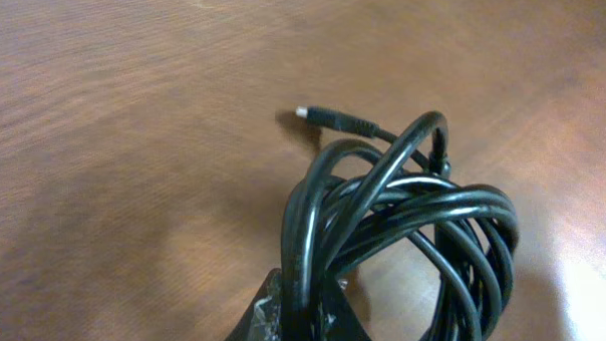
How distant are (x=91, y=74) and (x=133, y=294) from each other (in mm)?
134

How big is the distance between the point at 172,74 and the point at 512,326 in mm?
267

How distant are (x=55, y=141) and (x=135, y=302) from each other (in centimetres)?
9.8

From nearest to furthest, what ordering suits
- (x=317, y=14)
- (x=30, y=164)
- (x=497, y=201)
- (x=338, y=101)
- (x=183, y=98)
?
1. (x=497, y=201)
2. (x=30, y=164)
3. (x=183, y=98)
4. (x=338, y=101)
5. (x=317, y=14)

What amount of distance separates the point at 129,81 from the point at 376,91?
17.0cm

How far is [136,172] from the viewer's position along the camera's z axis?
0.182 m

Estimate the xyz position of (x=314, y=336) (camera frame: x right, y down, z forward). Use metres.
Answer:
(0.003, 0.041, 0.080)

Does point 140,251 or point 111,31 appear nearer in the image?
point 140,251

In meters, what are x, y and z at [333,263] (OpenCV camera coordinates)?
(0.010, 0.030, 0.107)

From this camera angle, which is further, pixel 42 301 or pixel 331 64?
pixel 331 64

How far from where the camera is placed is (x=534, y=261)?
0.723 ft

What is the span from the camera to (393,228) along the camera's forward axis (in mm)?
108

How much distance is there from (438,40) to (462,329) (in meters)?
0.247

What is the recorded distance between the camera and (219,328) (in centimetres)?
16.1

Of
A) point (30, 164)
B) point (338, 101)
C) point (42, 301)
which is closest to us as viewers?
point (42, 301)

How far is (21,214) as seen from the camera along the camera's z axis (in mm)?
161

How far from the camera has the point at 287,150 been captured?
0.687 feet

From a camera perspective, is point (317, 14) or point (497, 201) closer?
point (497, 201)

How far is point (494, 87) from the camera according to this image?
0.283 meters

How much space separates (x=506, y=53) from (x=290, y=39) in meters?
0.213

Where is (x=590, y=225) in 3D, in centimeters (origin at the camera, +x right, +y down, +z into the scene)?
(22.3, 4.2, 24.6)

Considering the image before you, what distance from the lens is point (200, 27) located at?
0.233 m

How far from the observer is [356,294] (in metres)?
0.183
